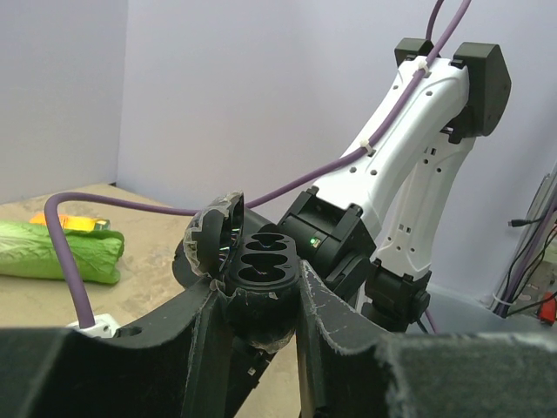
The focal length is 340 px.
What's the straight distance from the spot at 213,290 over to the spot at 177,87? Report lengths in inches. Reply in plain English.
About 33.9 in, straight-line.
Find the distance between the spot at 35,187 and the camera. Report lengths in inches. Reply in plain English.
Depth: 29.6 in.
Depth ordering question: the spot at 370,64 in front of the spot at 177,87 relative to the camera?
Yes.
